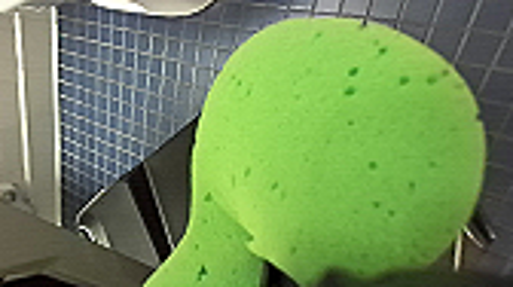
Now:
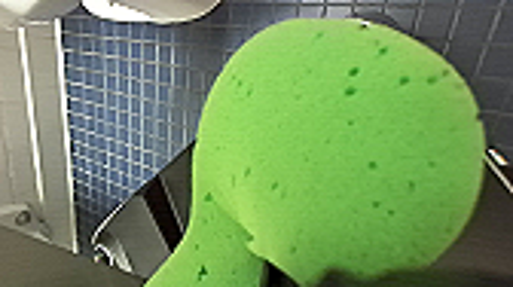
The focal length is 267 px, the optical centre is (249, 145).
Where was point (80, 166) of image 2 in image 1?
[70, 151]
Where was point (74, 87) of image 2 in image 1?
[67, 71]
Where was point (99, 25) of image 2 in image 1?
[95, 13]
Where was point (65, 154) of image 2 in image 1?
[54, 137]
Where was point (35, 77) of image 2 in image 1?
[27, 59]
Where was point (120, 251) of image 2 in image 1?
[102, 233]
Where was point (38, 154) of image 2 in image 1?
[26, 136]
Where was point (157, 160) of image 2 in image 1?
[144, 148]
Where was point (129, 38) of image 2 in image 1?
[124, 27]
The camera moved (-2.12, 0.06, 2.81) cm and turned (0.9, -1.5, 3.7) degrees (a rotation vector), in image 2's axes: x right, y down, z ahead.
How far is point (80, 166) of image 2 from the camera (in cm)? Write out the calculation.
Match in image 1: (70, 151)
Lens distortion: small
With the camera's turn undone = (70, 151) rotated by (-0.9, 1.5, -3.7) degrees = (81, 166)
Parallax in x = 81 - 80 = 1 px, too small to triangulate
Depth ≈ 99.8 cm
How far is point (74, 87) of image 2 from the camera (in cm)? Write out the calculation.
Match in image 1: (67, 71)
Lens distortion: small
With the camera's turn undone = (67, 71) rotated by (-0.9, 1.5, -3.7) degrees = (74, 88)
Parallax in y = 88 - 87 = 1 px, too small to triangulate
Depth ≈ 91.4 cm
